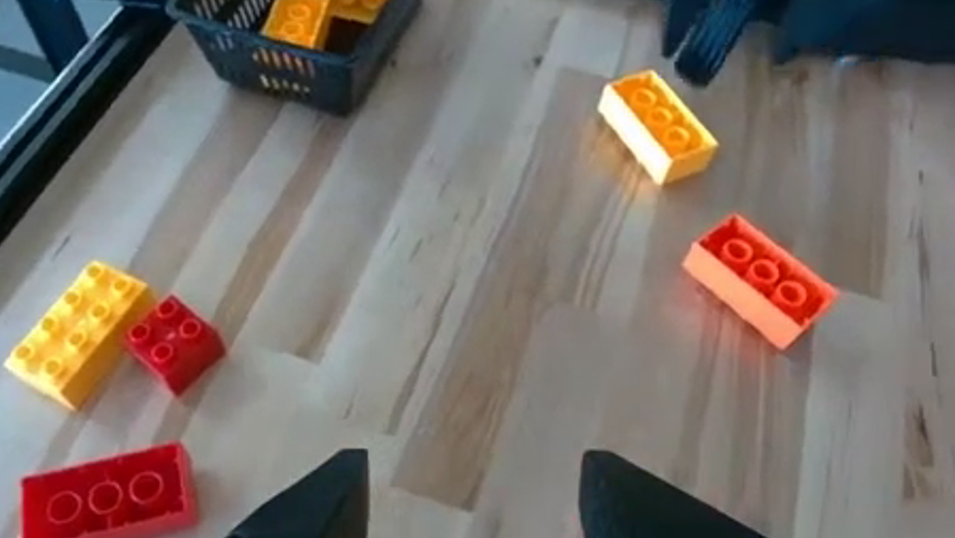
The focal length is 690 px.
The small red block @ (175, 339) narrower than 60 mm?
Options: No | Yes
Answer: Yes
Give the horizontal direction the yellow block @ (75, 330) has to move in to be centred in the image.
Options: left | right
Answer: right
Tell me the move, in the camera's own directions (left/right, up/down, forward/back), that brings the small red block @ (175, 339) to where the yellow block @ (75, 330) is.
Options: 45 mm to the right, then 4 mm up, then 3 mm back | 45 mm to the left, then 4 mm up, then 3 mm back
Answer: 45 mm to the left, then 4 mm up, then 3 mm back
